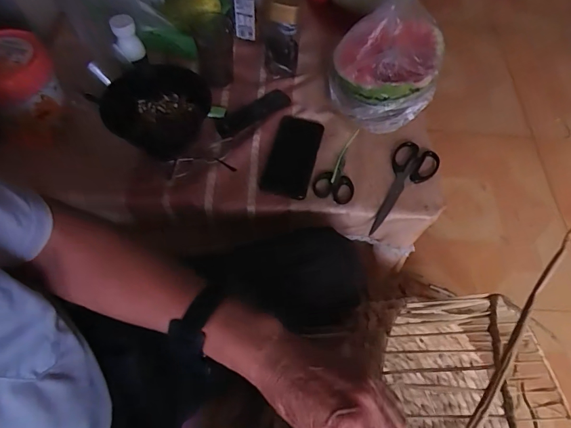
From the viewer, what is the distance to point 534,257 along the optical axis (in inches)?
43.26

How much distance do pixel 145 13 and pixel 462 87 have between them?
3.427ft

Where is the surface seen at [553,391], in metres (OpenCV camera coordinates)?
(0.446, 0.295, 0.652)

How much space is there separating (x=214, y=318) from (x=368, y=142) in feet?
1.478

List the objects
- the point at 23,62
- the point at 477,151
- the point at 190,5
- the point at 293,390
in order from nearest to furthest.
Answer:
the point at 293,390
the point at 23,62
the point at 190,5
the point at 477,151

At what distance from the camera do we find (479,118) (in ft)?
4.203

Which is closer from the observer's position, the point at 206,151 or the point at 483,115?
the point at 206,151

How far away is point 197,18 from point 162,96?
154 mm

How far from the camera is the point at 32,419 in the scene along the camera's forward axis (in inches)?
11.96

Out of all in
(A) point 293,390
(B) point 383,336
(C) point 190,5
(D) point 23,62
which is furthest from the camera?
(C) point 190,5

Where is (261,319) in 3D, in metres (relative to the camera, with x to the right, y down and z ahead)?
(-0.023, 0.101, 0.375)

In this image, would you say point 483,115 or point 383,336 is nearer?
point 383,336

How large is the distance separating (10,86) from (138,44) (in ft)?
0.727

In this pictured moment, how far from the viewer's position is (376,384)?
1.160 feet

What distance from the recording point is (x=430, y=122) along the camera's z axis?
4.091ft

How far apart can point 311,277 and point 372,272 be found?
27.0 centimetres

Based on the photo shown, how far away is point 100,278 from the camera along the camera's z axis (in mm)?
364

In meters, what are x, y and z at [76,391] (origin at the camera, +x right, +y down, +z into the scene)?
(-0.184, 0.157, 0.346)

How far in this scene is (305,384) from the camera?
1.116 feet

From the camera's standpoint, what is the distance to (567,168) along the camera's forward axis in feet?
4.026

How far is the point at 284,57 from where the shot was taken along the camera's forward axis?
758mm

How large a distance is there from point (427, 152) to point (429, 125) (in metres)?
0.637

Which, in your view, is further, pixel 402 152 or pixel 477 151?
pixel 477 151
